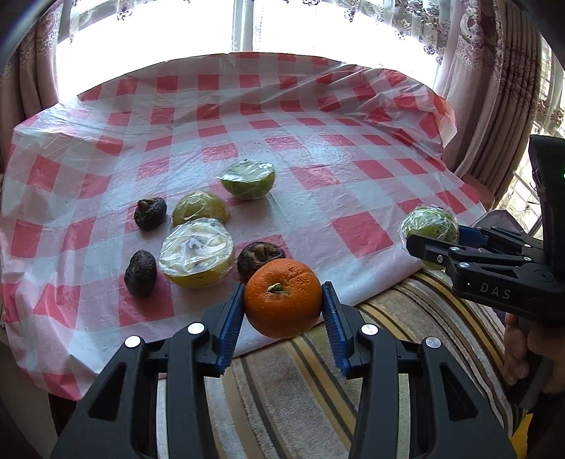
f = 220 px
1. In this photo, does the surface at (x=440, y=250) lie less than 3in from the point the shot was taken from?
no
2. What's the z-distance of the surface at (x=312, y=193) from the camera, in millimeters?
It's about 267mm away.
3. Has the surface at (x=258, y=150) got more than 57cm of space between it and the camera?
no
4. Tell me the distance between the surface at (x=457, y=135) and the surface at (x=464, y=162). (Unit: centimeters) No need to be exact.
It's about 16cm.
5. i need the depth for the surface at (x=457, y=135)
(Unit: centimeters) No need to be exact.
79cm, roughly.
